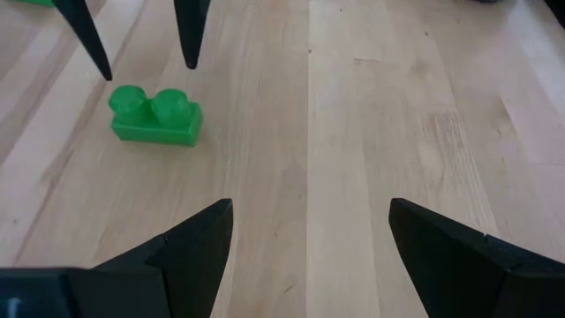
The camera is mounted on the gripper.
How far apart are the fingertips and the green block at x=161, y=119?
Answer: That's about 6.0 inches.
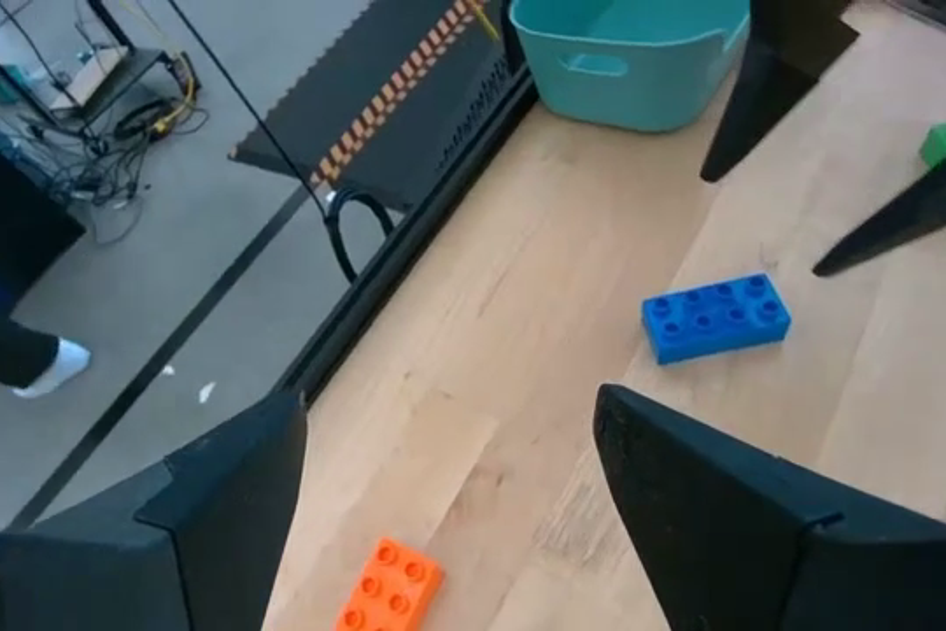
How far apart are the fingertips and the blue block at x=724, y=316?
Answer: That's about 9.3 inches.
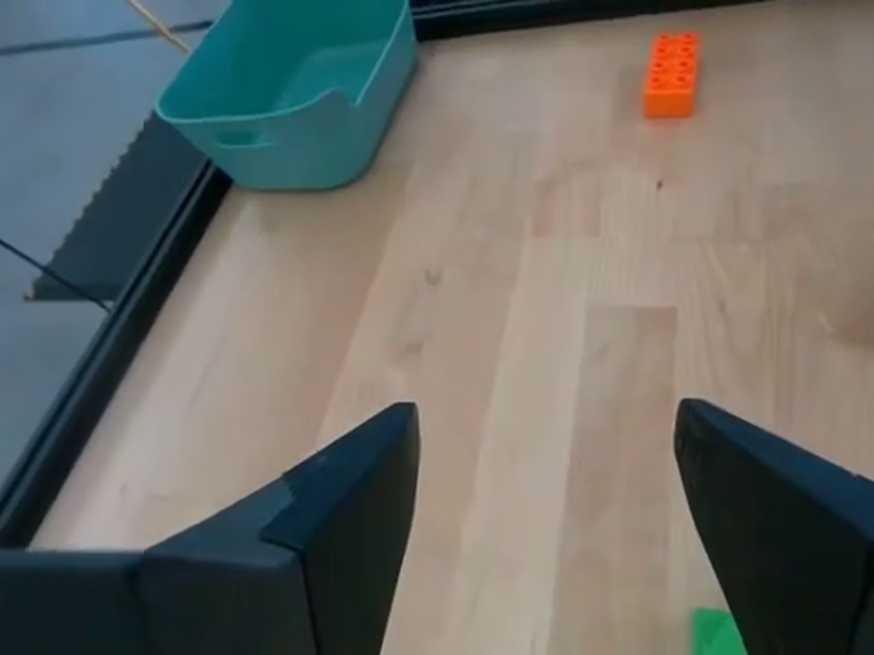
How far apart are the fingertips and the orange two-by-four block at x=669, y=84?
Answer: That's about 13.7 inches.
